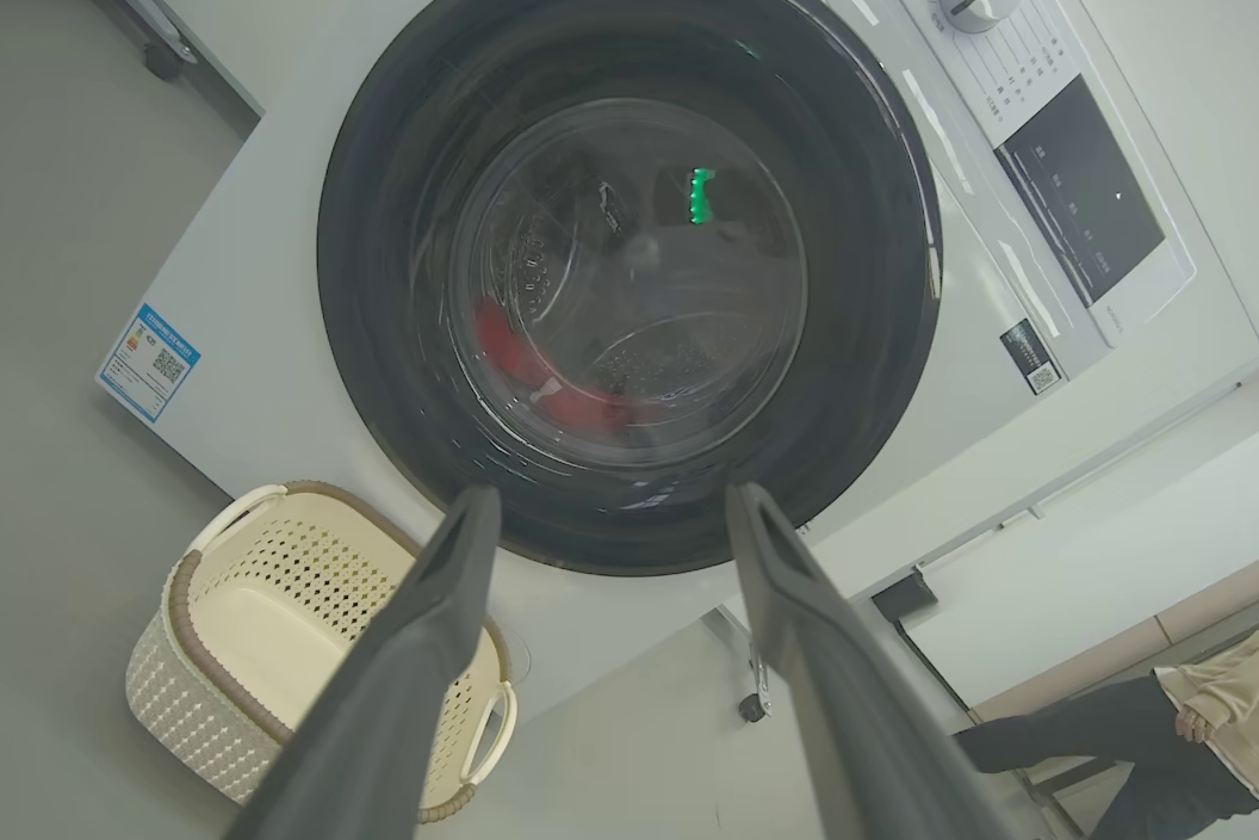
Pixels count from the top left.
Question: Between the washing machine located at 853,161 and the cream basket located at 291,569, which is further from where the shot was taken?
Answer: The cream basket

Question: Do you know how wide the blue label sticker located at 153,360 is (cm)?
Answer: About 5.8 cm

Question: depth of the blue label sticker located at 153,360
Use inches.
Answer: About 18.8 in

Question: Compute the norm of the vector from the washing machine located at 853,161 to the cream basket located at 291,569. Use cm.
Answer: About 55.4 cm

